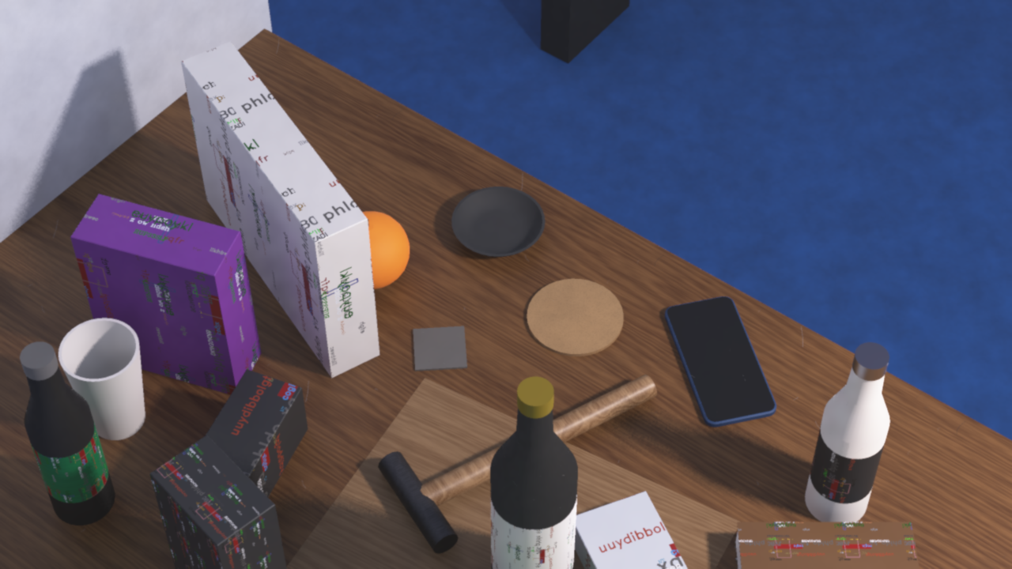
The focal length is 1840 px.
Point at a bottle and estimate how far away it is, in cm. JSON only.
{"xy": [534, 488], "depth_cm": 155.8}
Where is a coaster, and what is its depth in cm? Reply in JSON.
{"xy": [575, 317], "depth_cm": 193.1}
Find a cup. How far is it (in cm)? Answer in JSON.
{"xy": [103, 359], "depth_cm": 182.6}
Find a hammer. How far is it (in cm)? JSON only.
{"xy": [478, 468], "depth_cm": 178.5}
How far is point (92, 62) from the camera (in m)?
1.986
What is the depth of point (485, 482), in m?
1.805
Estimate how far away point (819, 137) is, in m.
3.094
